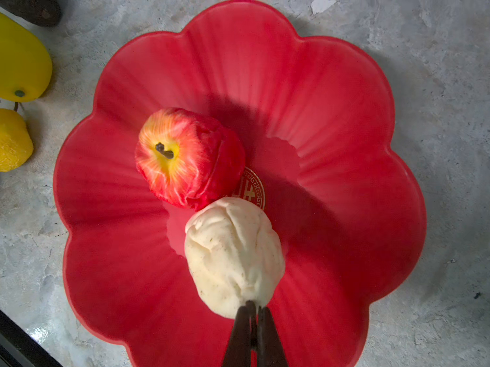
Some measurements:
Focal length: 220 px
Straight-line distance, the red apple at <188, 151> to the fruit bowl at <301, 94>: 93 millimetres.
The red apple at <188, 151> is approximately 72 millimetres in width.
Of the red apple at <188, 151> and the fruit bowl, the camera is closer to the red apple.
